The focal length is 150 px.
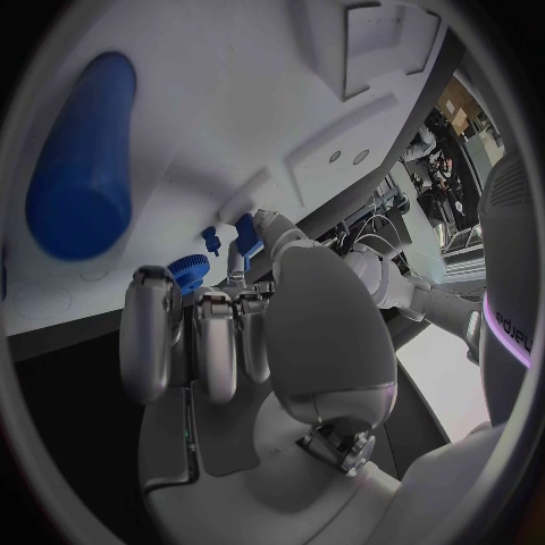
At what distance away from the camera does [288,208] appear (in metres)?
0.184

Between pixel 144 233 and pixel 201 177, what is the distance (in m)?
0.048

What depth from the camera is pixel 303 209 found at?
0.221 m

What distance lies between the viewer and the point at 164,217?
82mm

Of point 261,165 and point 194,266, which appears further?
point 194,266

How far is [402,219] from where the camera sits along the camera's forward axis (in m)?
1.092

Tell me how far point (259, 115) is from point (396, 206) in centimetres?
169.5

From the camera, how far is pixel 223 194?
0.104 metres

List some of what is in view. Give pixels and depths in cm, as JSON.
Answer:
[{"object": "board", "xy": [226, 114], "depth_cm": 5.0}]

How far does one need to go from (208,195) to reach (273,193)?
5.7 centimetres

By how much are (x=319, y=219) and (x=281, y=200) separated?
0.793 ft

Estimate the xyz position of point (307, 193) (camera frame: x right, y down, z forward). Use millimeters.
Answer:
(45, -73, 165)

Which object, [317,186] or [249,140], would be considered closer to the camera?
[249,140]

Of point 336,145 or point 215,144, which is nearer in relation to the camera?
point 215,144

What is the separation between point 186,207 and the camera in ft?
0.297

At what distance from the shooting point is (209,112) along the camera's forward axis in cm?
4.5

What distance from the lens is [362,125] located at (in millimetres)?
88

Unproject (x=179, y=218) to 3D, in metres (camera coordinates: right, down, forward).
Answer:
(-0.062, -0.030, 0.095)
